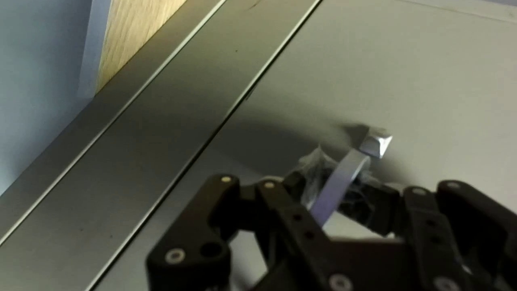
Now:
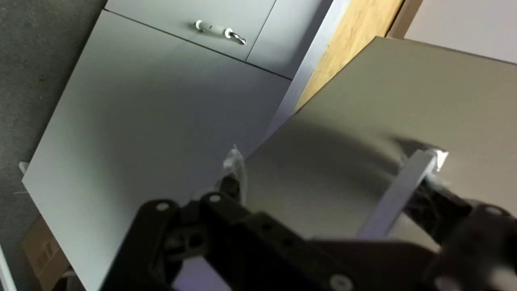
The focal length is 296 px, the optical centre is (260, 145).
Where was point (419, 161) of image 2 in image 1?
moved
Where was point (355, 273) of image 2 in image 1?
on the gripper
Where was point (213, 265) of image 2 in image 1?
on the gripper
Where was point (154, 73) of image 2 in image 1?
out of view
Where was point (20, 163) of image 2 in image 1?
out of view
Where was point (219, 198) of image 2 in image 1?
on the gripper
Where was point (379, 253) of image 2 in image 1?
on the gripper
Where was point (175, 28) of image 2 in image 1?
out of view
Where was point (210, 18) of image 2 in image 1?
out of view
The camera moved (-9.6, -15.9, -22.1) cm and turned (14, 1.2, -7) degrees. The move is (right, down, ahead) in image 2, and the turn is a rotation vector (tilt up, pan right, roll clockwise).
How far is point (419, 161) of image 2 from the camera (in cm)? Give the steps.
Same point in image 1: it moved, so can't triangulate
Estimated depth ~ 14.7 cm
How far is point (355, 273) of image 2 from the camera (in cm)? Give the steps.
Same point in image 1: it moves with the camera, so can't triangulate
Estimated depth ~ 7.3 cm
